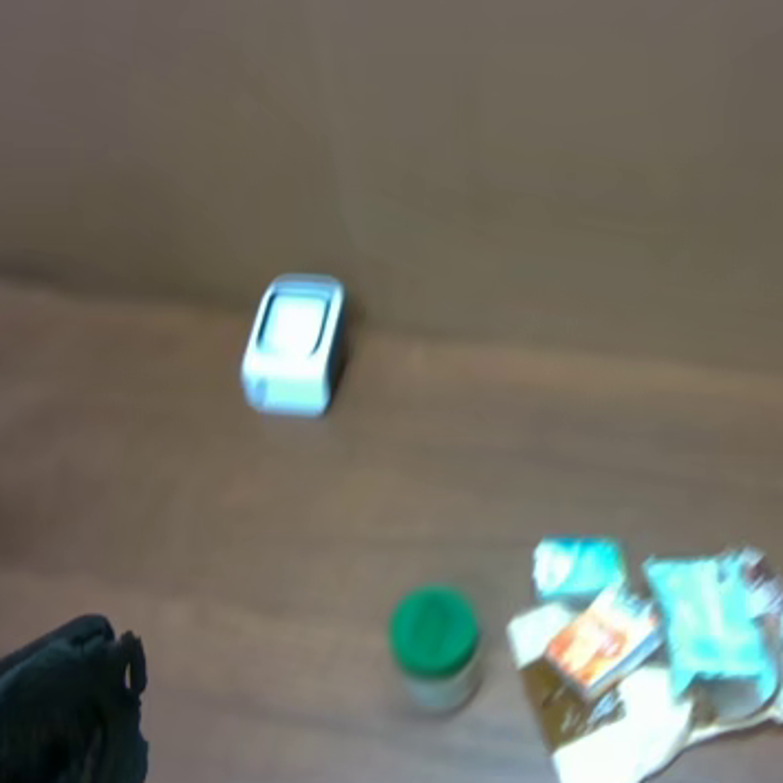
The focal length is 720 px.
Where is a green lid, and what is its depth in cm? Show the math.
Position in the image: (431, 625)
Endpoints: (434, 587), (434, 676)
Size in pixels = 676 - 587 = 89 px
Actual size ≈ 6.4 cm
Distance from the camera = focal length × actual size / size in pixels = 720 × 6.4 / 89 = 51.8 cm
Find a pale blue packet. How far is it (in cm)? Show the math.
Position in the image: (578, 563)
Endpoints: (534, 571), (625, 571)
Size in pixels = 625 - 534 = 91 px
Actual size ≈ 7.7 cm
Distance from the camera = focal length × actual size / size in pixels = 720 × 7.7 / 91 = 60.9 cm
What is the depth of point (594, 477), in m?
0.716
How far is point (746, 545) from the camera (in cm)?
65.5
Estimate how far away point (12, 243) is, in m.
0.919
